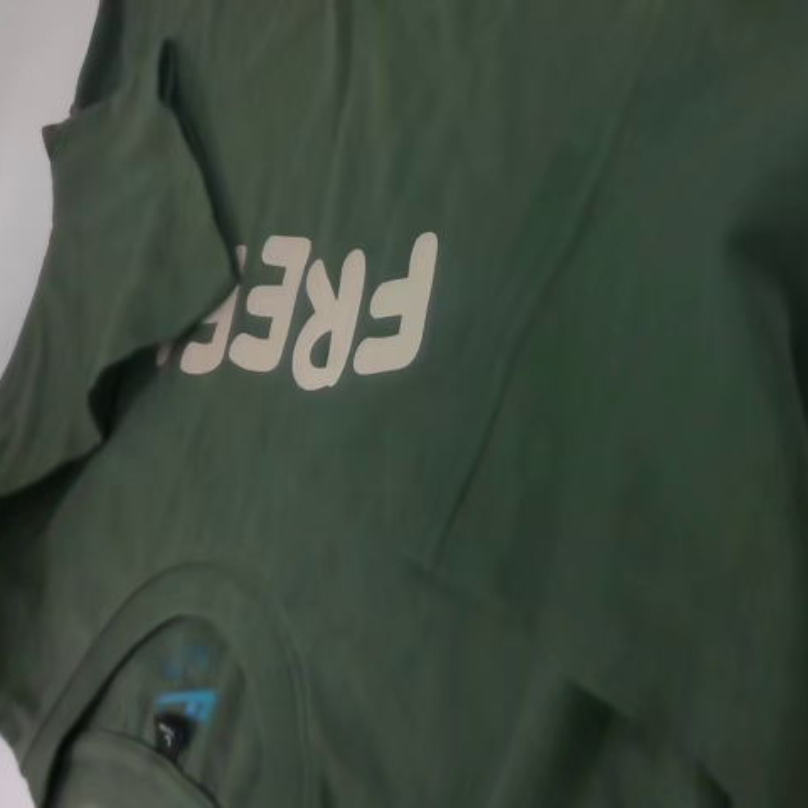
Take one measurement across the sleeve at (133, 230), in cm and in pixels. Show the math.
True size: about 20.2 cm
Opposite edges: (91, 449), (170, 44)
Apparent size = sqrt((170 - 91)^2 + (449 - 44)^2) = 413 px
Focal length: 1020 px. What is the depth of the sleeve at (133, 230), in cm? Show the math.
Depth = focal length * true size / apparent size = 1020 * 20.2 / 413 = 49.9 cm
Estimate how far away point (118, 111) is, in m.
0.51
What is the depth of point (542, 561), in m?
0.26
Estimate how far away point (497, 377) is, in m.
0.29
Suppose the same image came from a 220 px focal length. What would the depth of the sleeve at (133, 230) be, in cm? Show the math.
Depth = focal length * true size / apparent size = 220 * 20.2 / 413 = 10.8 cm
